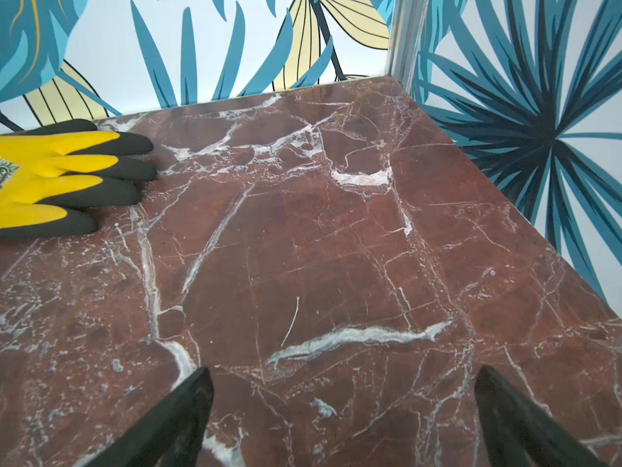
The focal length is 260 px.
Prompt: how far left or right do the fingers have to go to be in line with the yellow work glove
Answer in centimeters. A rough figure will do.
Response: left: 26

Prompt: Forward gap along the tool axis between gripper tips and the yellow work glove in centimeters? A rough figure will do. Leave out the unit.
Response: 17

